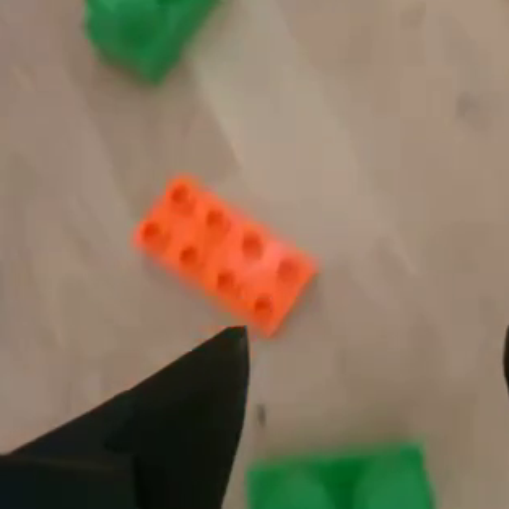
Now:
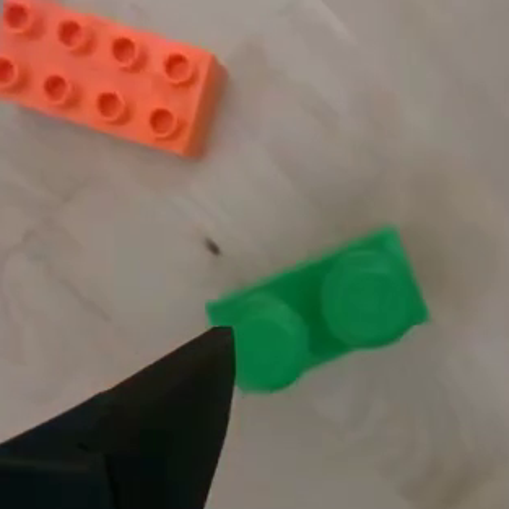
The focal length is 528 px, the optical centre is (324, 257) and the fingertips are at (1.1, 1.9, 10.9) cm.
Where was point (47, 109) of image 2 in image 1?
[177, 272]
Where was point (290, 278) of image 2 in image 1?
[325, 466]
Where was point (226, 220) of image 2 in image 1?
[280, 396]
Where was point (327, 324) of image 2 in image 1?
out of view
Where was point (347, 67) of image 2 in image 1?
[411, 300]
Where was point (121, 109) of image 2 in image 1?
[233, 288]
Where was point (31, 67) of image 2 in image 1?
[175, 236]
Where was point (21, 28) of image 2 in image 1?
[179, 206]
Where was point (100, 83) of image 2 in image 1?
[223, 264]
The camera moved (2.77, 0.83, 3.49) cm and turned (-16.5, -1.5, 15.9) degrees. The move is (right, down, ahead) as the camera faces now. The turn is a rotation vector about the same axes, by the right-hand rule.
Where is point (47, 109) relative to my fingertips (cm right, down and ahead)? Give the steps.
Match in image 1: (177, 272)
Lens distortion: small
With the camera's turn undone = (177, 272) rotated by (16.5, 1.5, -15.9) degrees = (177, 159)
Parallax in x = 177 − 47 = 130 px
Pixels from centre = 177 − 324 = -147 px
Depth = (focal length × move right − pixels from centre × move ahead) / parallax = (528 × 2.77 − (-147) × 3.49) / 130 = (1462.56 − (-513.03)) / 130 = 1975.59 / 130 = 15.2 cm
Right of the camera = (x − centre x) × depth / focal length = (47 − 324) × 15.2 / 528 = -8.0 cm
Down from the camera = (y − centre y) × depth / focal length = (109 − 257) × 15.2 / 528 = -4.3 cm
From the fingertips = (right, down, depth) − fingertips = (-8.0, -4.3, 15.2) − (1.1, 1.9, 10.9) = (-9.1, -6.2, 4.3) cm
Between the fingers? no
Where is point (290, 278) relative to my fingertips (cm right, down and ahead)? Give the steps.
Match in image 1: (325, 466)
Lens distortion: small
With the camera's turn undone = (325, 466) rotated by (16.5, 1.5, -15.9) degrees = (372, 297)
Parallax in x = 372 − 290 = 82 px
Pixels from centre = 372 − 324 = 48 px
Depth = (focal length × move right − pixels from centre × move ahead) / parallax = (528 × 2.77 − 48 × 3.49) / 82 = (1462.56 − 167.52) / 82 = 1295.04 / 82 = 15.8 cm
Right of the camera = (x − centre x) × depth / focal length = (290 − 324) × 15.8 / 528 = -1.0 cm
Down from the camera = (y − centre y) × depth / focal length = (278 − 257) × 15.8 / 528 = 0.6 cm
From the fingertips = (right, down, depth) − fingertips = (-1.0, 0.6, 15.8) − (1.1, 1.9, 10.9) = (-2.1, -1.3, 4.9) cm
Between the fingers? no
